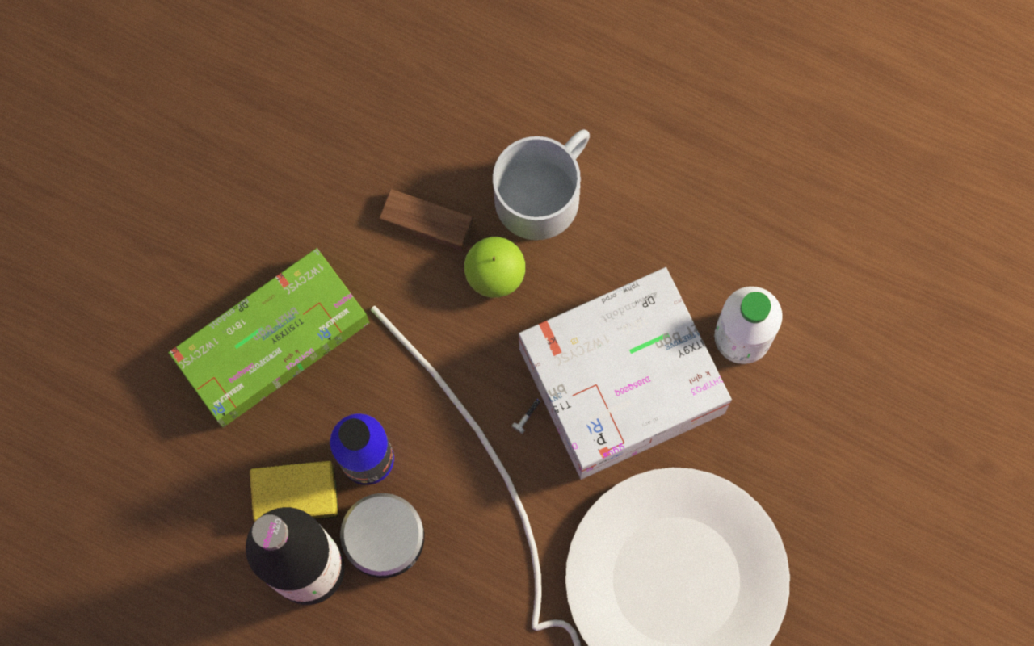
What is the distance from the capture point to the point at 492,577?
203.8 cm

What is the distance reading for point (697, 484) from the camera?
2040 millimetres

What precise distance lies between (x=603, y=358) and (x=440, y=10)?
0.46m

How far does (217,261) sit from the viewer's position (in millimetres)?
2120

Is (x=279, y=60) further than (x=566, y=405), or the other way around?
(x=279, y=60)

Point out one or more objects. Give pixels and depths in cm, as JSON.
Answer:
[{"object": "bolt", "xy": [525, 417], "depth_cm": 206.6}, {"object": "can", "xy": [382, 535], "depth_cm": 201.4}]

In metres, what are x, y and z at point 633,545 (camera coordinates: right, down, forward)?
(0.121, 0.231, 2.040)

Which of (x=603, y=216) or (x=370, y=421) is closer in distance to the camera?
(x=370, y=421)

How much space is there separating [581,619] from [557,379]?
24.6cm

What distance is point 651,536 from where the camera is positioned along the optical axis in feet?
6.70

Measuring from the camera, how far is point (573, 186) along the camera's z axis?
6.990 feet

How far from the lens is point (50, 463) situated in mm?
2072

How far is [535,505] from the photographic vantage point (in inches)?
80.89

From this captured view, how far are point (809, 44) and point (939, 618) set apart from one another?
0.64 m

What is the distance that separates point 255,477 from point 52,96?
0.49 meters

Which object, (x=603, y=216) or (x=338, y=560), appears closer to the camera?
(x=338, y=560)

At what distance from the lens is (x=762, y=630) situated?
2.00 meters

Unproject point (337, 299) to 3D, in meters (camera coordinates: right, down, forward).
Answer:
(-0.189, -0.024, 2.067)
